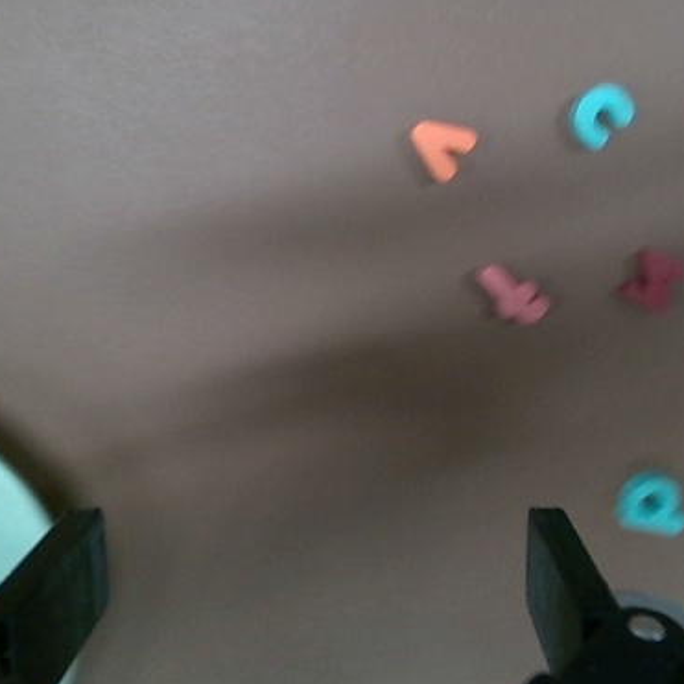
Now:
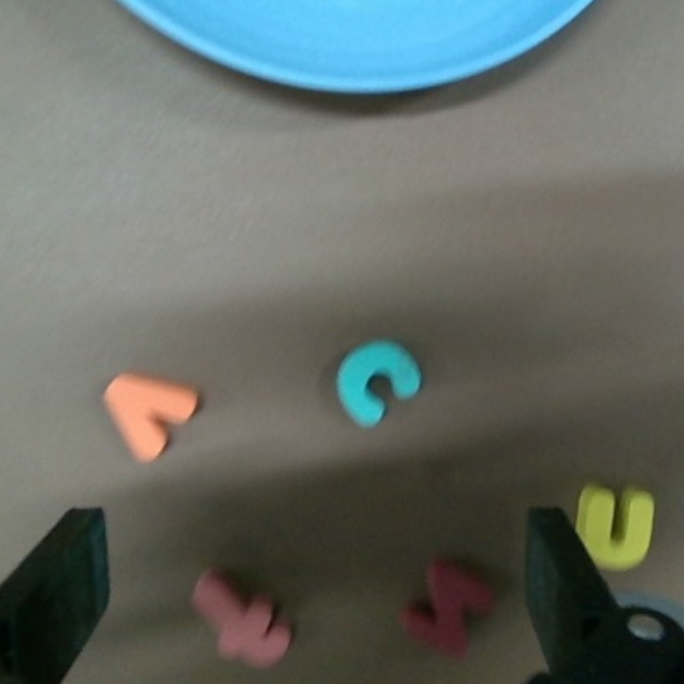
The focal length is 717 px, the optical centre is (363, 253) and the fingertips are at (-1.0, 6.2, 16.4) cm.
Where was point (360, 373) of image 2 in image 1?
[590, 110]
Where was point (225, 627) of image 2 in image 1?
[503, 296]
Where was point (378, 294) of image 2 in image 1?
[600, 48]
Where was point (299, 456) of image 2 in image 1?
[547, 175]
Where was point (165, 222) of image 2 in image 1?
[440, 4]
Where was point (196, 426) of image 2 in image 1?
[476, 155]
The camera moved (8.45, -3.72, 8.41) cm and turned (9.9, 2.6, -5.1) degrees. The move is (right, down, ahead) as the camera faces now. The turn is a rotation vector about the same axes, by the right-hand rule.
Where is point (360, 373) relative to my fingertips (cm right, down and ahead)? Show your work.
In image 1: (590, 110)
Lens distortion: small
Corrected for the turn = (590, 110) rotated by (-9.9, -2.6, 5.1) degrees = (557, 255)
Disparity in x = 557 - 360 = 197 px
Pixels from centre = 557 - 363 = 194 px
Depth = (focal length * move right - pixels from centre * move ahead) / disparity = (717 * 8.45 - 194 * 8.41) / 197 = (6058.65 - 1631.54) / 197 = 4427.11 / 197 = 22.5 cm
Right of the camera = (x - centre x) * depth / focal length = (360 - 363) * 22.5 / 717 = -0.1 cm
Down from the camera = (y - centre y) * depth / focal length = (373 - 253) * 22.5 / 717 = 3.8 cm
Offset = (right, down, depth) - fingertips = (-0.1, 3.8, 22.5) - (-1.0, 6.2, 16.4) = (0.9, -2.4, 6.1) cm
Is that point where the fingertips would close? no
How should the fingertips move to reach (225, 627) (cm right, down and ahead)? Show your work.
In image 1: (503, 296)
Lens distortion: small
Corrected for the turn = (503, 296) rotated by (-9.9, -2.6, 5.1) degrees = (463, 433)
Disparity in x = 463 - 225 = 238 px
Pixels from centre = 463 - 363 = 100 px
Depth = (focal length * move right - pixels from centre * move ahead) / disparity = (717 * 8.45 - 100 * 8.41) / 238 = (6058.65 - 841) / 238 = 5217.65 / 238 = 21.9 cm
Right of the camera ~ -4.2 cm
Down from the camera ~ 11.6 cm
Offset = (right, down, depth) - fingertips = (-4.2, 11.6, 21.9) - (-1.0, 6.2, 16.4) = (-3.2, 5.4, 5.5) cm
Is that point where the fingertips would close? no
